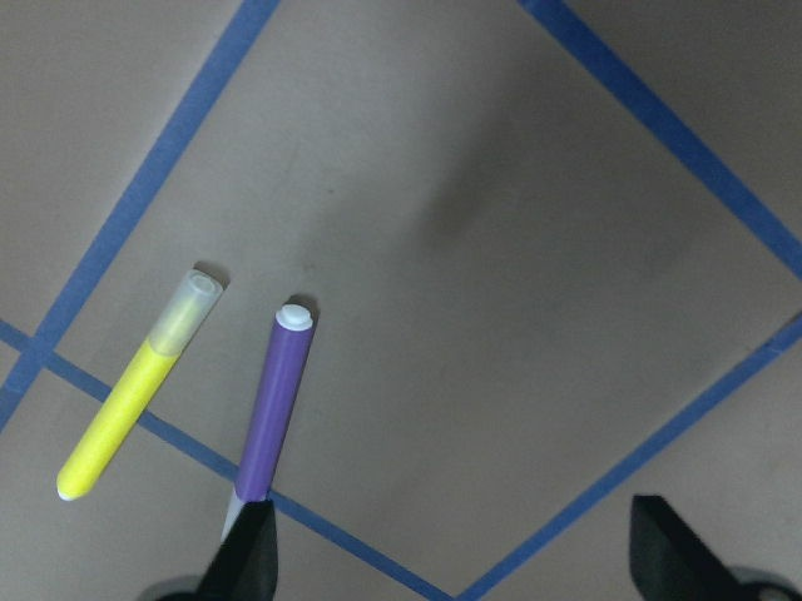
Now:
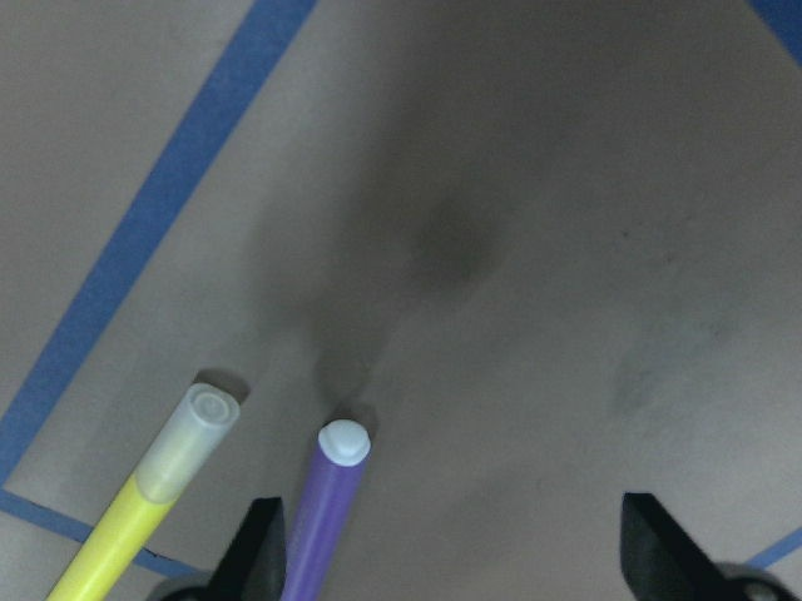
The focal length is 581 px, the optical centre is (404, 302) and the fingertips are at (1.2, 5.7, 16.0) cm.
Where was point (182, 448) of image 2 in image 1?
[183, 311]
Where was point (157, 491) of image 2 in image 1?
[164, 345]
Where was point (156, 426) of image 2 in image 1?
[166, 304]
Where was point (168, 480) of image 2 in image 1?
[172, 336]
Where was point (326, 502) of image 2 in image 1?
[282, 359]
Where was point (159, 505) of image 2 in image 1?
[166, 357]
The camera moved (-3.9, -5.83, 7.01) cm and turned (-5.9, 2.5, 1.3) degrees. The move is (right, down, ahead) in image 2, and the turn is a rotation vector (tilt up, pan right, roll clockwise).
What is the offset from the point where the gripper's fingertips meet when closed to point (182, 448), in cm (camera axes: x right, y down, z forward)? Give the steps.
In image 1: (183, 311)
Lens distortion: small
With the camera's turn undone = (183, 311) rotated by (5.9, -2.5, -1.3) degrees = (152, 256)
Disparity in y = 256 − 448 = -192 px
Pixels from centre = 256 − 302 = -46 px
Depth = (focal length × move down − pixels from centre × move ahead) / disparity = (581 × (-5.83) − (-46) × 7.01) / (-192) = (-3387.23 − (-322.46)) / (-192) = -3064.77 / (-192) = 16.0 cm
Right of the camera = (x − centre x) × depth / focal length = (182 − 404) × 16.0 / 581 = -6.1 cm
Down from the camera = (y − centre y) × depth / focal length = (448 − 302) × 16.0 / 581 = 4.0 cm
Offset = (right, down, depth) − fingertips = (-6.1, 4.0, 16.0) − (1.2, 5.7, 16.0) = (-7.3, -1.7, 0.0) cm
If I closed now, would that point be between the fingertips? no
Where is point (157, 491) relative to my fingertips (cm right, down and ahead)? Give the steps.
In image 1: (164, 345)
Lens distortion: small
With the camera's turn undone = (164, 345) rotated by (5.9, -2.5, -1.3) degrees = (135, 291)
Disparity in y = 291 − 491 = -200 px
Pixels from centre = 291 − 302 = -11 px
Depth = (focal length × move down − pixels from centre × move ahead) / disparity = (581 × (-5.83) − (-11) × 7.01) / (-200) = (-3387.23 − (-77.11)) / (-200) = -3310.12 / (-200) = 16.6 cm
Right of the camera = (x − centre x) × depth / focal length = (157 − 404) × 16.6 / 581 = -7.1 cm
Down from the camera = (y − centre y) × depth / focal length = (491 − 302) × 16.6 / 581 = 5.4 cm
Offset = (right, down, depth) − fingertips = (-7.1, 5.4, 16.6) − (1.2, 5.7, 16.0) = (-8.3, -0.3, 0.6) cm
If I closed now, would that point be between the fingertips? no
